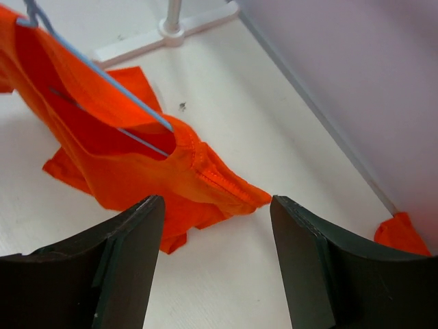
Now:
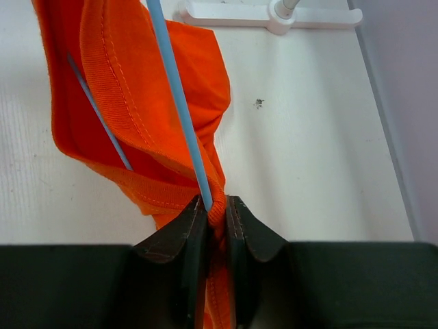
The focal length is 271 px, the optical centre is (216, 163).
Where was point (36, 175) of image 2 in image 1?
[24, 236]
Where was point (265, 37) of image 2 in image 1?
[167, 52]
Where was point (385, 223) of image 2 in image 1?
[322, 157]
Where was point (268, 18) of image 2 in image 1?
[162, 37]
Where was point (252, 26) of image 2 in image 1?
[153, 48]
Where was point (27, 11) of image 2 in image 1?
out of view
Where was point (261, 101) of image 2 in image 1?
[183, 104]
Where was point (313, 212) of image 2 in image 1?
[260, 172]
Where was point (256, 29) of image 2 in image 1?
[158, 49]
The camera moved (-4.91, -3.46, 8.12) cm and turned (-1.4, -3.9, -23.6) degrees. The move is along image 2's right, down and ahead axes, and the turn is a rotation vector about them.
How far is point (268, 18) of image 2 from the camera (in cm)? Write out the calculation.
Match in image 1: (162, 37)
Lens distortion: small
Corrected for the turn = (162, 37) rotated by (1.4, 3.9, 23.6) degrees = (236, 22)
Shift in x = 236 - 268 = -32 px
Pixels from centre = 236 - 216 = 20 px
Depth = (focal length * move right - pixels from centre * move ahead) / shift = (271 * (-4.91) - 20 * 8.12) / (-32) = (-1330.61 - 162.4) / (-32) = -1493.01 / (-32) = 46.7 cm
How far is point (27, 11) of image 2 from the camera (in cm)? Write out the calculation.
Match in image 1: out of view, so can't triangulate
Depth by eye: about 37.2 cm
